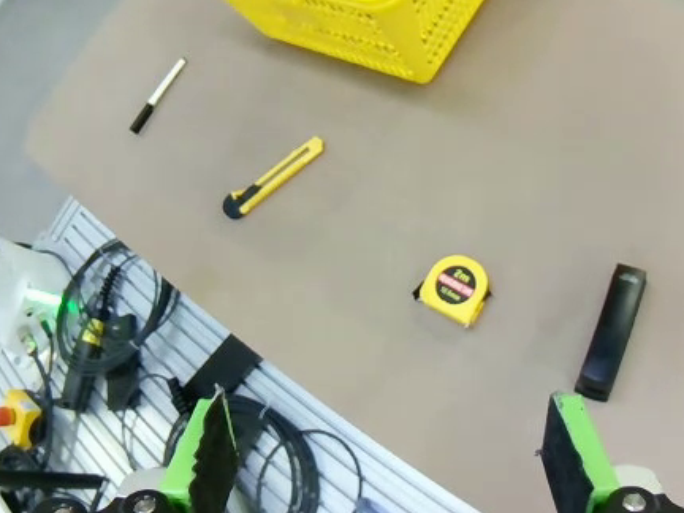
Question: distance from camera to the tape measure at [456, 288]?
Answer: 0.530 m

Question: How far does pixel [363, 16] lie from the point of view of this shot?
Answer: 0.525 m

Question: How far away does pixel [585, 345] sit from the point where this was shot?
Answer: 0.488 m

Question: What's the distance from my viewpoint to pixel [193, 95]?
Answer: 0.798 m

Question: how far away is pixel [319, 368] from the camera in this shot
Answer: 0.584 m

Question: Depth-wise, which is further back, pixel [246, 319] or pixel [22, 133]?
Answer: pixel [22, 133]

Question: I want to know how far pixel [91, 26] is from the camera.
Answer: 2.675 m

